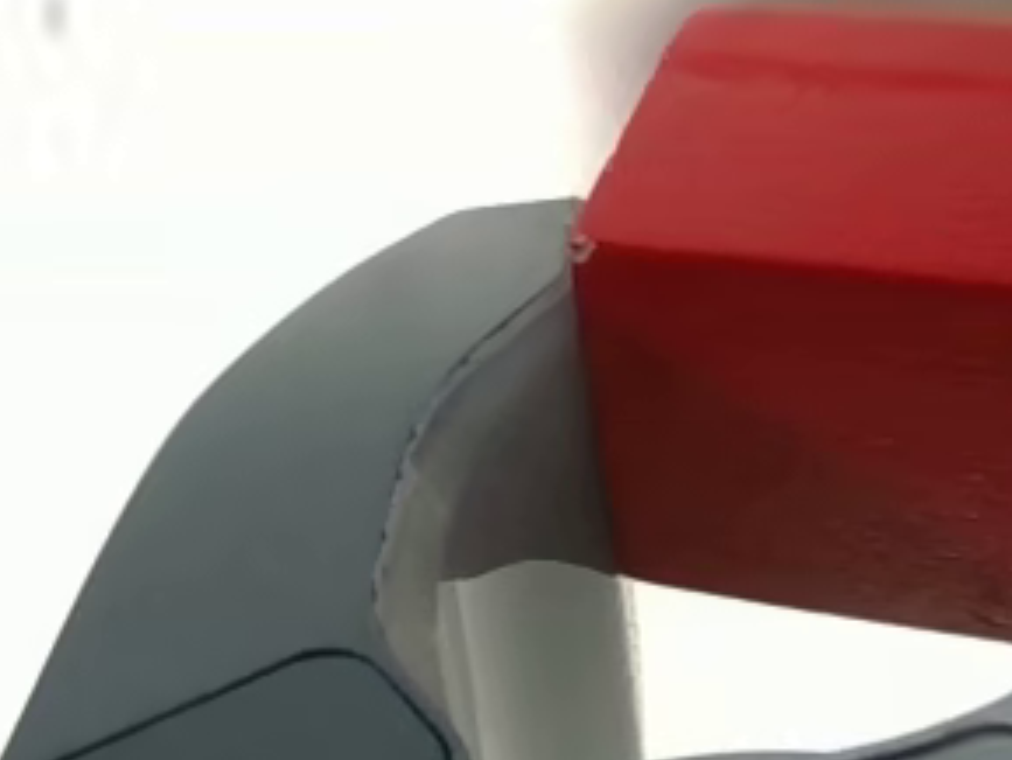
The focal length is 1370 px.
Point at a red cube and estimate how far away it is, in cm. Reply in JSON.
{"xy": [859, 302], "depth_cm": 9.9}
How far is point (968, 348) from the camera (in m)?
0.098
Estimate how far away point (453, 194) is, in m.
0.186
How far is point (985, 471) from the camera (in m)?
0.104
